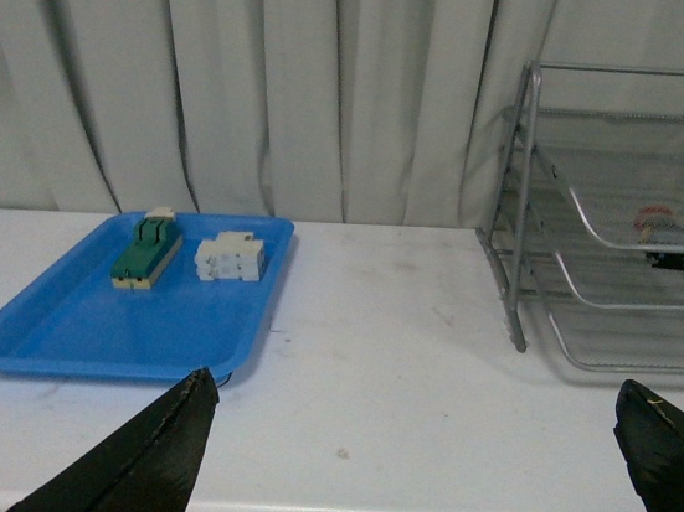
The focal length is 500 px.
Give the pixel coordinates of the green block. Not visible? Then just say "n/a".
(147,249)

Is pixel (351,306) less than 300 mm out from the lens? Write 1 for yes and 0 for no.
0

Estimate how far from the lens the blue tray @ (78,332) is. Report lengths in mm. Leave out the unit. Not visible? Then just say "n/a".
525

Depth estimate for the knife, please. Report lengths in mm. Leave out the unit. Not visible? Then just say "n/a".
n/a

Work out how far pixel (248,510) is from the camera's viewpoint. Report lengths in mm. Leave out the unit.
350

